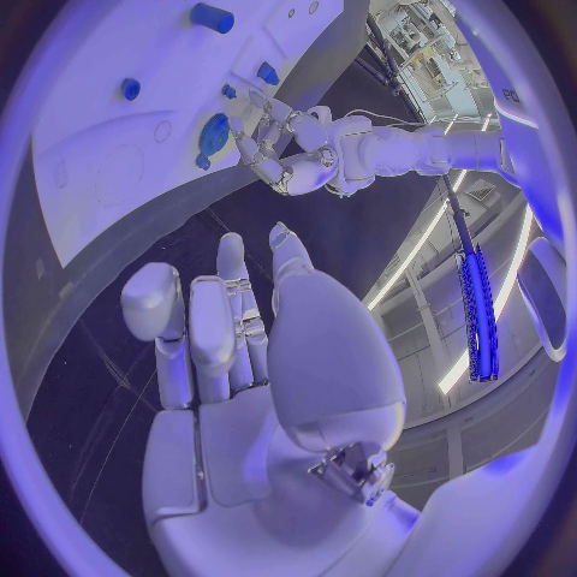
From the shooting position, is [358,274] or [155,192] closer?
[155,192]

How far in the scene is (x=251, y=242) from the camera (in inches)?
44.70

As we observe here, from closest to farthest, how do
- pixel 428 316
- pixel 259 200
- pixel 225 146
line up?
pixel 225 146
pixel 259 200
pixel 428 316

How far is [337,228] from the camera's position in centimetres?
113.3

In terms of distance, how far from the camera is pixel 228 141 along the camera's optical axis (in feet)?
0.872

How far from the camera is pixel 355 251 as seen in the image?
1.211 meters

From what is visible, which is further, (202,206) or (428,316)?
(428,316)

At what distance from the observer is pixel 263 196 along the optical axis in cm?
101.5

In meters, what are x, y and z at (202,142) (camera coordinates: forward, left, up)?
(0.189, 0.121, 0.176)

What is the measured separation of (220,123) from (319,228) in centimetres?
102.0

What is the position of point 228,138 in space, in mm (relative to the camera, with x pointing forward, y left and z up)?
(258, 106, 236)

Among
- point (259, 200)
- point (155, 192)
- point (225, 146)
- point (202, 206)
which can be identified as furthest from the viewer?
point (259, 200)

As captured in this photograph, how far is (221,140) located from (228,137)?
63 millimetres

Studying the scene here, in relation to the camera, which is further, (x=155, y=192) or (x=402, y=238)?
(x=402, y=238)

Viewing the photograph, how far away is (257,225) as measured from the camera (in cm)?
109.3

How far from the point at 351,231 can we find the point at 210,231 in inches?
39.70

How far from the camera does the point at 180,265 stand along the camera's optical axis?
772 millimetres

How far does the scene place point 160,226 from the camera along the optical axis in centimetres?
25.3

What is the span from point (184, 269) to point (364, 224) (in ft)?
4.119

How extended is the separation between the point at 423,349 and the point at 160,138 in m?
3.202

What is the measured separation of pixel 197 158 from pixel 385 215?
134.1 cm

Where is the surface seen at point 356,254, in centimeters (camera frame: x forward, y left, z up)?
(122.0, -59.3, 22.1)

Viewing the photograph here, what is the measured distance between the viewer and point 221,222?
1.055m
